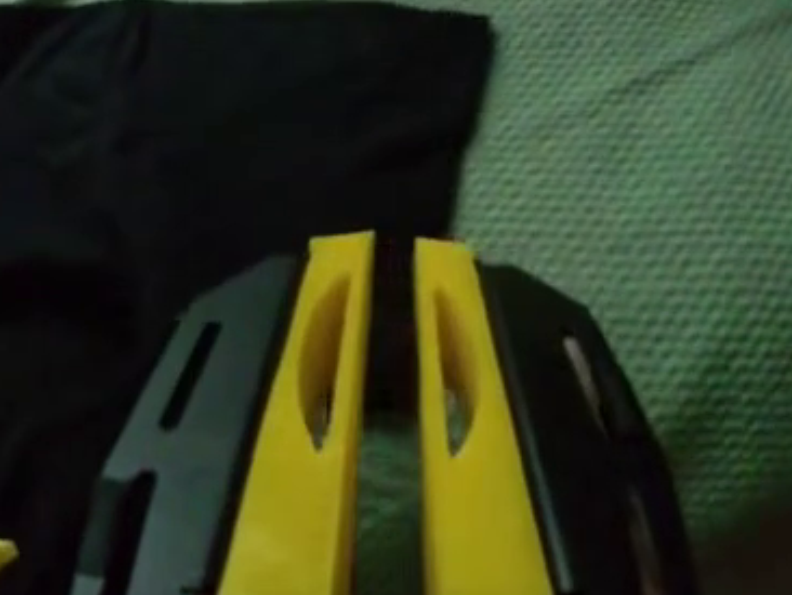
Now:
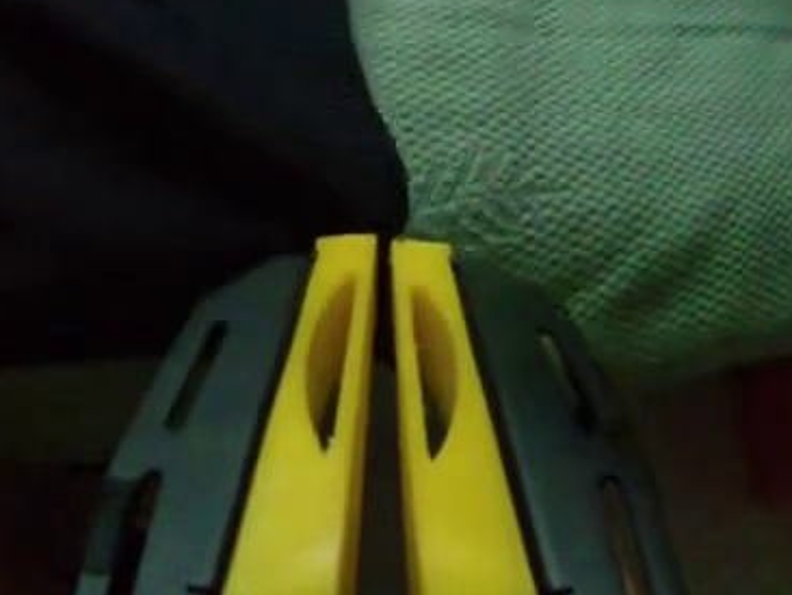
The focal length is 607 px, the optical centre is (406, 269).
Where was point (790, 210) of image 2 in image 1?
out of view
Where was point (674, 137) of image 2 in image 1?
[636, 272]
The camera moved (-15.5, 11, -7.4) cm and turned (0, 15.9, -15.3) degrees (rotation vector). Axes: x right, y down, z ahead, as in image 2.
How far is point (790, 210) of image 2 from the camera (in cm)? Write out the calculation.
In image 1: out of view, so can't triangulate
Depth by eye: about 39.2 cm
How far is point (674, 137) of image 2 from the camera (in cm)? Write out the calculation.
In image 1: (636, 272)
Lens distortion: too large to triangulate
Depth by eye: about 38.6 cm
